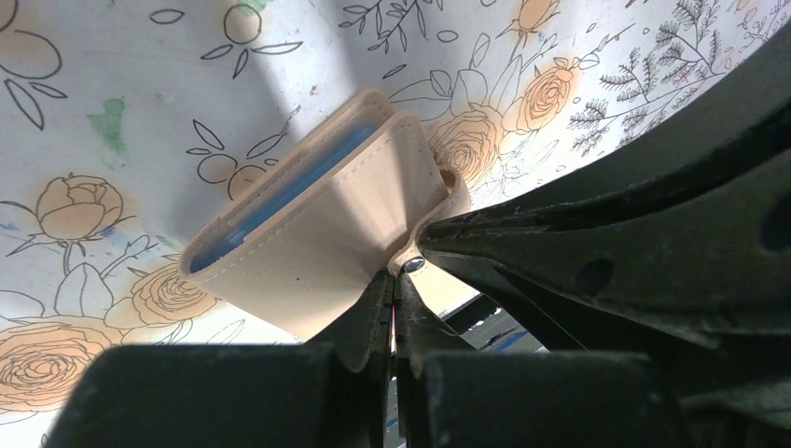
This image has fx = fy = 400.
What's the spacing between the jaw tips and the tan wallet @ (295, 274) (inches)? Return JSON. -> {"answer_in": 1.6}
